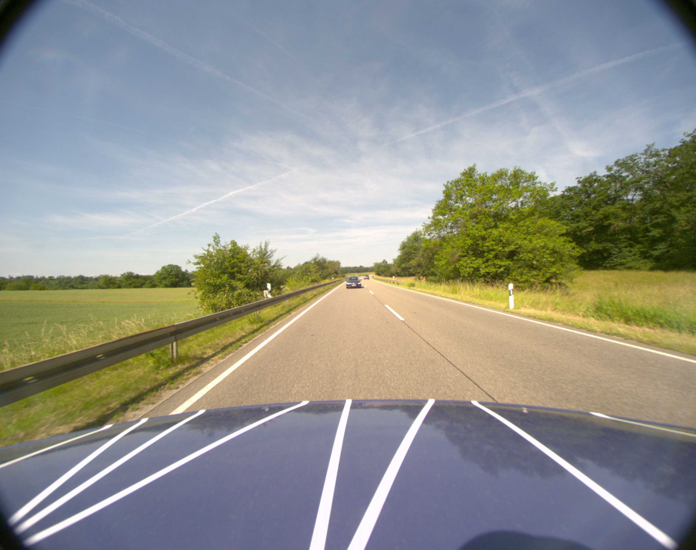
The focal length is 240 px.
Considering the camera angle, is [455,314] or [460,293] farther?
[460,293]

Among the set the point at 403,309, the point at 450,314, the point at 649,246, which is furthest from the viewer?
the point at 649,246

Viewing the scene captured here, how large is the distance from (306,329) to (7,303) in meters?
60.2

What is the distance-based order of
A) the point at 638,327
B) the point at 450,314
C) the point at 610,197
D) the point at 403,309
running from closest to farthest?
1. the point at 638,327
2. the point at 450,314
3. the point at 403,309
4. the point at 610,197

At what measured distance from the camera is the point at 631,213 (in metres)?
54.4

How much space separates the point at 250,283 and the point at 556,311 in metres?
17.0

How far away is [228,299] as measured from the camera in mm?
16085

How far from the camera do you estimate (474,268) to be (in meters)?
23.4

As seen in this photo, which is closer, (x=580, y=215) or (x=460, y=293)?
(x=460, y=293)

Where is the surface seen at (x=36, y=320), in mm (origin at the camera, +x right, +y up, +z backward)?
(-30372, -4175, -23734)

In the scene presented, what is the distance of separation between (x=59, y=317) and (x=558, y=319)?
139ft

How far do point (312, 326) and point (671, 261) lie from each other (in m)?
61.4

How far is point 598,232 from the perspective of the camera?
60.8 metres

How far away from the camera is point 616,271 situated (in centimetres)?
4370

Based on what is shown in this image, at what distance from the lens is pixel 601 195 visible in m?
49.8

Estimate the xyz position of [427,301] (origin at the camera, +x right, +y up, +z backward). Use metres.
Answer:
(4.63, -1.42, -14.48)

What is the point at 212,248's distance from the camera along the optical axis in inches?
706

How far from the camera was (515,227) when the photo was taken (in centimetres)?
2432

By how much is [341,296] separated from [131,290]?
6975 cm

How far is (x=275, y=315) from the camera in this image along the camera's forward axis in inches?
414

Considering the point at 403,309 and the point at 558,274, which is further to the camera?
the point at 558,274

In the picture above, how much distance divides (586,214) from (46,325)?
8518cm

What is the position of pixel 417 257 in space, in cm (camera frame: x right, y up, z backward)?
(929, 275, -3331)
